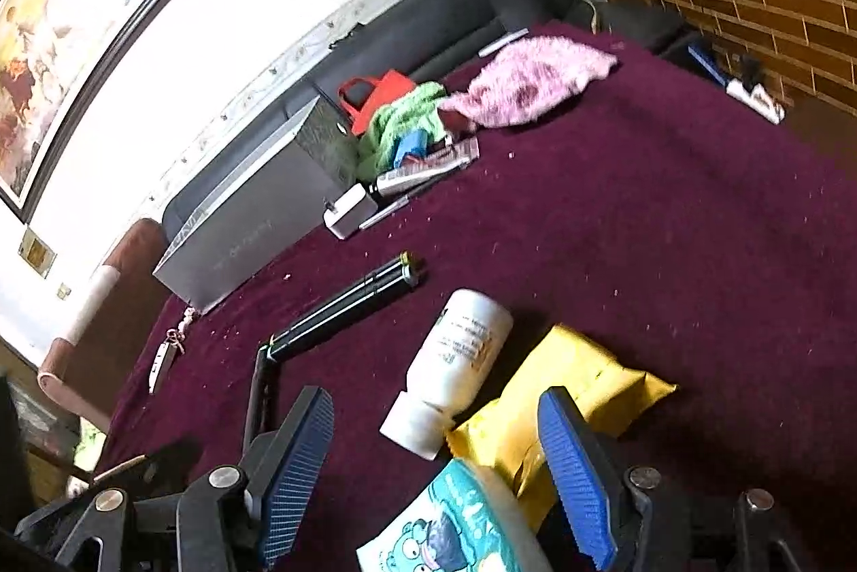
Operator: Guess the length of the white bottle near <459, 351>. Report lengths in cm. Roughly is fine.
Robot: 8 centimeters
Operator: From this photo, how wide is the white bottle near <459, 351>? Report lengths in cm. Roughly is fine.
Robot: 3 centimeters
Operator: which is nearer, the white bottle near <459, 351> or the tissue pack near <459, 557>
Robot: the tissue pack
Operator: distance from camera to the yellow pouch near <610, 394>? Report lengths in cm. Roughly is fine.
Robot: 13 centimeters
